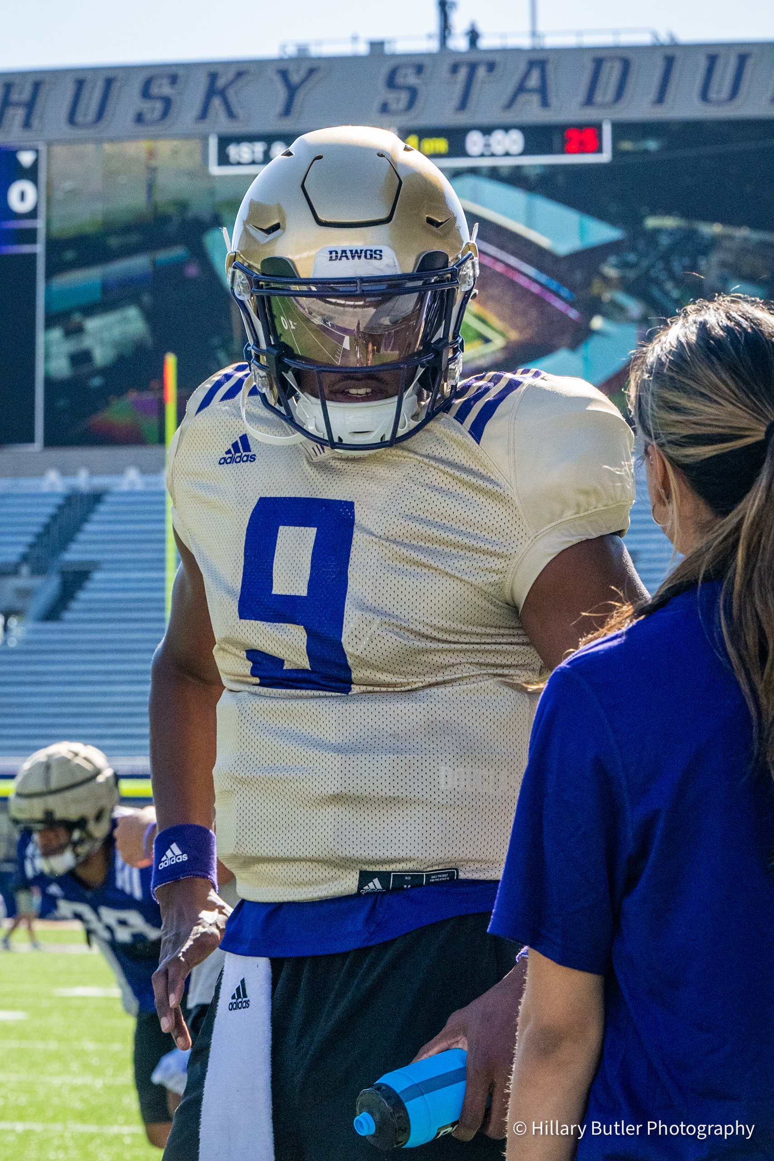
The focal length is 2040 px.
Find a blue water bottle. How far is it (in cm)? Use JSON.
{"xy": [413, 1102], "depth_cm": 161.4}
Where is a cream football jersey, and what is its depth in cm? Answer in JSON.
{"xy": [382, 624], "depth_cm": 185.4}
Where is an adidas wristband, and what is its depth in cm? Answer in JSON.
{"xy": [185, 856], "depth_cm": 203.9}
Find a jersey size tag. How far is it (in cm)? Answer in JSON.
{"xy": [401, 879], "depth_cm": 182.3}
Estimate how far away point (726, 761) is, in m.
1.521
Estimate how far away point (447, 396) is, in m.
1.940
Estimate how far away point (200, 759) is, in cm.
211.0
